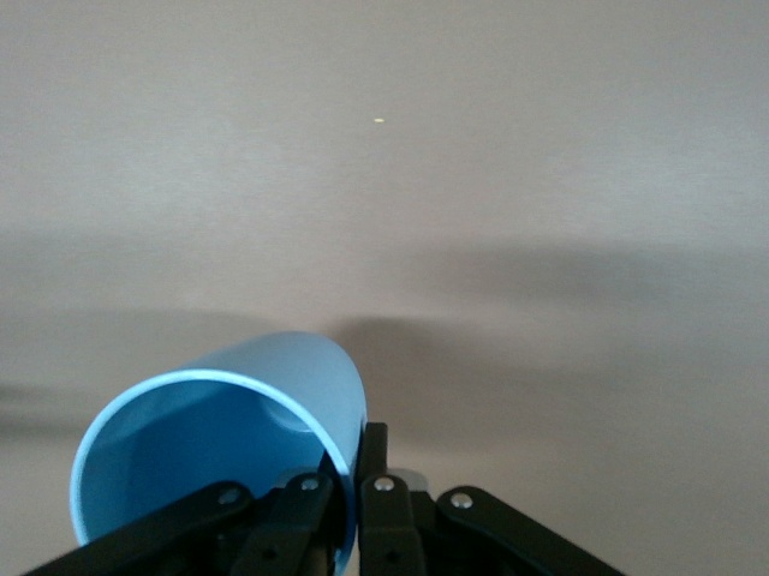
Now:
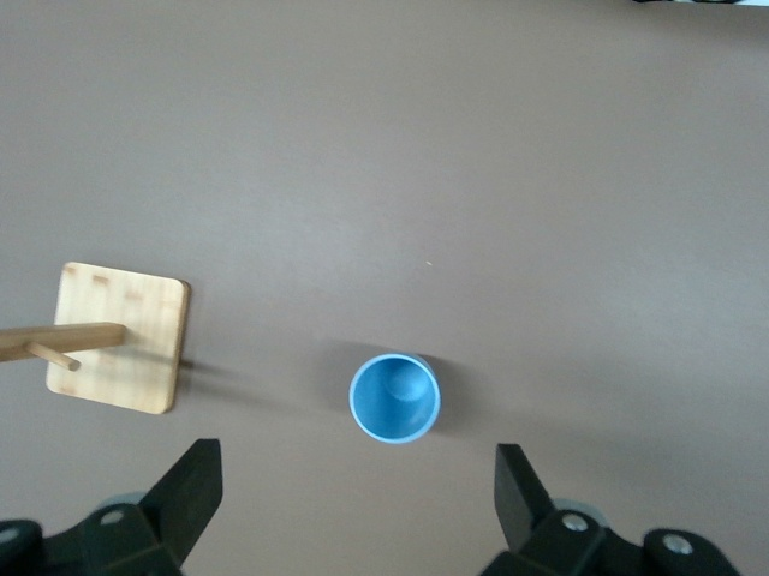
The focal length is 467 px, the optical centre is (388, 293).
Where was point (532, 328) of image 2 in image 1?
[597, 219]
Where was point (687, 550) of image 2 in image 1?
on the gripper
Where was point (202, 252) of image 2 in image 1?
out of view
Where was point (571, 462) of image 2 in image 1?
[682, 447]
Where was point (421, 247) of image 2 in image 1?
[363, 90]
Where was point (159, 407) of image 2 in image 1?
out of view
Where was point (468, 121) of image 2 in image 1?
out of view
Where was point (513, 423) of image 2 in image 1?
[577, 397]
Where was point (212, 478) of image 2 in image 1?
on the gripper
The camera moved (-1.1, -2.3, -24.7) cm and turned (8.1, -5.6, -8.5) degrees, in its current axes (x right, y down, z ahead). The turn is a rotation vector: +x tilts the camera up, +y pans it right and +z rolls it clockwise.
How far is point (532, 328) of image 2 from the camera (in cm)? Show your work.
Match in image 1: (597, 219)
Lens distortion: small
Without the rotation = (597, 219) rotated by (-8.1, 5.6, 8.5) degrees = (657, 320)
Shift in x = 657 - 532 = 125 px
Pixels from centre = 657 - 388 = 269 px
Depth = (focal length × move right - pixels from centre × move ahead) / shift = (467 × (-1.1) - 269 × (-24.7)) / 125 = (-513.7 - (-6644.3)) / 125 = 6130.6 / 125 = 49.0 cm
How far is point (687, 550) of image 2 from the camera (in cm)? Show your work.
Match in image 1: it moves with the camera, so can't triangulate
Depth ≈ 9.2 cm
